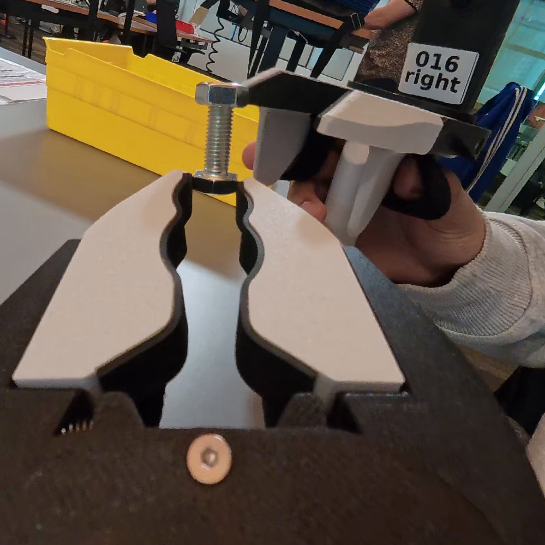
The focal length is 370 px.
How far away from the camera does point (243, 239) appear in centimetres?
10.4

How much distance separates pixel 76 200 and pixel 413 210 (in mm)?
273

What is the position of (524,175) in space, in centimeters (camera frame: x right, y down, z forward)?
(224.9, -94.1, 368.7)

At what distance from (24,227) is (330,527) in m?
0.285

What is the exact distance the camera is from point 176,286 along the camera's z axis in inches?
3.21

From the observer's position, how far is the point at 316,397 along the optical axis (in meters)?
0.069

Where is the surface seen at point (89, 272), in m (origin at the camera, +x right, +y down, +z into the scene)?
(-0.042, 0.000, 0.081)

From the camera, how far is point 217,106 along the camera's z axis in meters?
0.120

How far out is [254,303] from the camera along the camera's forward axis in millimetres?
81

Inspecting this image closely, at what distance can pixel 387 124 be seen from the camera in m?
0.130

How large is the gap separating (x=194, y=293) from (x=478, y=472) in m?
0.231

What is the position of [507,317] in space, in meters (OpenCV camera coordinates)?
(0.143, 0.023, 0.268)

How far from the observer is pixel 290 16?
4.776ft

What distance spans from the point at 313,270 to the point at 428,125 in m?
0.090

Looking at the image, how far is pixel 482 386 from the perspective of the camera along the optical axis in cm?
7.3

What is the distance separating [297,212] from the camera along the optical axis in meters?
0.107
